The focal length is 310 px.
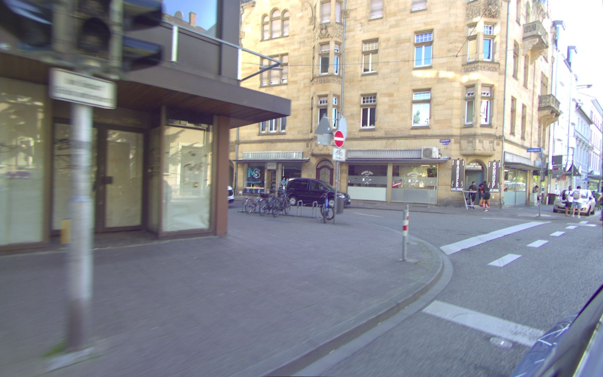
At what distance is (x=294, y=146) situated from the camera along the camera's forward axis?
25072 mm

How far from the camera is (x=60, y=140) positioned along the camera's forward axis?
6.23 m

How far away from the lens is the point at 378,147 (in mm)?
22199

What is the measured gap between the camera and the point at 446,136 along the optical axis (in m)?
20.4

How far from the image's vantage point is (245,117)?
7.69 m

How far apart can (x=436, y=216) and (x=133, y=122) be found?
42.6 ft

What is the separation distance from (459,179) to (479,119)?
3.77 meters

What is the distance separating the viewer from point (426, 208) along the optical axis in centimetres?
1889

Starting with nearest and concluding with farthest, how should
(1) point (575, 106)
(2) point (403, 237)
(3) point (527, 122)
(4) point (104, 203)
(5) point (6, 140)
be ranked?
(5) point (6, 140) < (4) point (104, 203) < (2) point (403, 237) < (3) point (527, 122) < (1) point (575, 106)

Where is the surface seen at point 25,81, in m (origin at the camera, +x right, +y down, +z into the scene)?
(-4.44, -1.62, 5.09)

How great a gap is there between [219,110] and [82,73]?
15.3ft

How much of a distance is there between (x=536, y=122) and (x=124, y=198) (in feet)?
100

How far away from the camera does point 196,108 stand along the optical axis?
6898mm

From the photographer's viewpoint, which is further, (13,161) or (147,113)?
(147,113)

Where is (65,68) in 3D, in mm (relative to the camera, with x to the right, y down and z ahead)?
(-1803, -874, 2422)

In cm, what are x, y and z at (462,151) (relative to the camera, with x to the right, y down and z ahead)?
(1070, -210, 2025)

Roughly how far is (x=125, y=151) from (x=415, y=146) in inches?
732

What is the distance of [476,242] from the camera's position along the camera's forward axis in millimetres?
8322

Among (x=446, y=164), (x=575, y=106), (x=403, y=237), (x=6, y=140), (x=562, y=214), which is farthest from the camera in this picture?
(x=575, y=106)

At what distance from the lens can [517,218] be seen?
14.7 m

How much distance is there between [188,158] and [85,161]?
2.06 meters

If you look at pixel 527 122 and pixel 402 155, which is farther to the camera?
pixel 527 122

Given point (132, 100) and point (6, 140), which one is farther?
point (132, 100)
